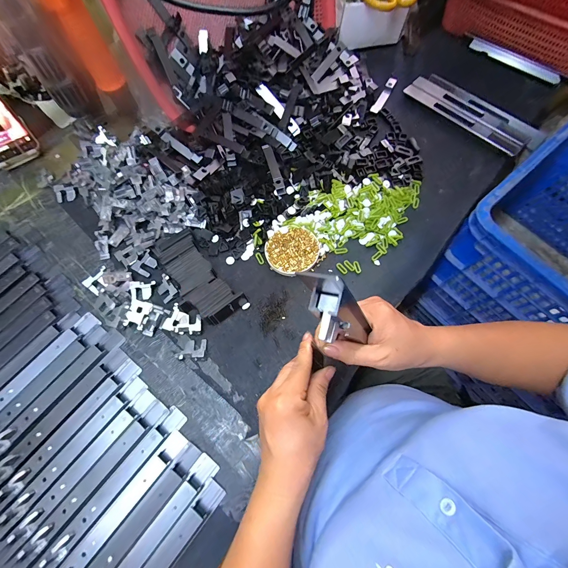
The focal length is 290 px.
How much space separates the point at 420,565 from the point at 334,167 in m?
0.457

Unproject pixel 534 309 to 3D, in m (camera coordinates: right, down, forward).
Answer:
(0.370, 0.037, 0.428)

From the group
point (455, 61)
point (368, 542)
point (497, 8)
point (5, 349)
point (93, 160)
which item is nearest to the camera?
point (368, 542)

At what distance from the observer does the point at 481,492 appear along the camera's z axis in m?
0.199

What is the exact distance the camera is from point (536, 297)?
0.414 m

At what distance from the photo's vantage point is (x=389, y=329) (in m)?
0.262

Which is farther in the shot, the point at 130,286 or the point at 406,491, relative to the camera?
the point at 130,286

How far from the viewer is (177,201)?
435mm

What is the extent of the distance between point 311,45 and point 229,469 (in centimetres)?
64.9

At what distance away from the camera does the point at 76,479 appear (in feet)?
1.026

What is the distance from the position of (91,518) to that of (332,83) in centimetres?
67.8

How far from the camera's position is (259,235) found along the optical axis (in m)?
0.423

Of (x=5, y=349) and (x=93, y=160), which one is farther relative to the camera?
(x=93, y=160)

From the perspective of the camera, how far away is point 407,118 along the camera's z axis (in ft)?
1.656

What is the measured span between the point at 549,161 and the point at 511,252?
354 mm

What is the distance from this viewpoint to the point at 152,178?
0.443 m

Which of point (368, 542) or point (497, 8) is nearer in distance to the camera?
point (368, 542)

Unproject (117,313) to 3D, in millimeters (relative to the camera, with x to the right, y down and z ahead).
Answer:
(-224, 39, 389)

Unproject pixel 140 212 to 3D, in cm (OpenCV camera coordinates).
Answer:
(-21.9, -11.0, 44.2)

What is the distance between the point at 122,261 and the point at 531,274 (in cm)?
56.4

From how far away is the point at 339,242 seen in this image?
42.6 centimetres

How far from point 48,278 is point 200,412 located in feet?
0.969

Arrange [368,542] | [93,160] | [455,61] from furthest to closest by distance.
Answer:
[455,61], [93,160], [368,542]
